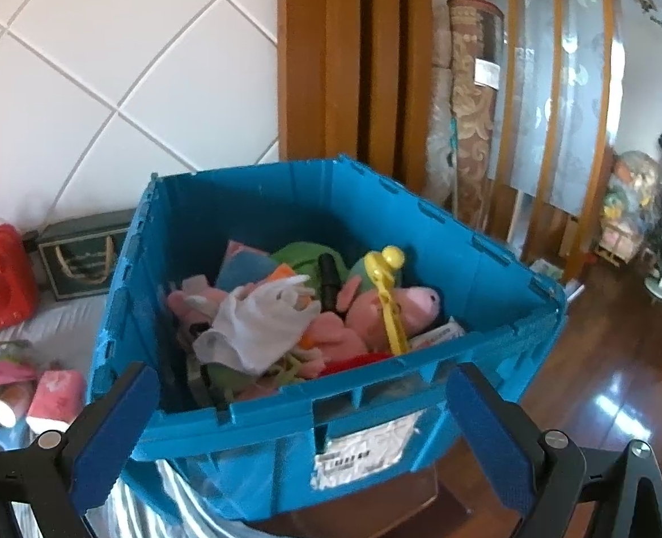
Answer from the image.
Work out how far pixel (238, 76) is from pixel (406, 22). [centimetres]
52.3

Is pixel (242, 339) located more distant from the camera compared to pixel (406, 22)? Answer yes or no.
no

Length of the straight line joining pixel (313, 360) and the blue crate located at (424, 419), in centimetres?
12.3

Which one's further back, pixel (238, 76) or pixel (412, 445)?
pixel (238, 76)

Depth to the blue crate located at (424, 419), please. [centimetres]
30.0

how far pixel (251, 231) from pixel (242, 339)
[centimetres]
43.1

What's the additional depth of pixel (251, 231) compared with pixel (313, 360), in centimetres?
36.5

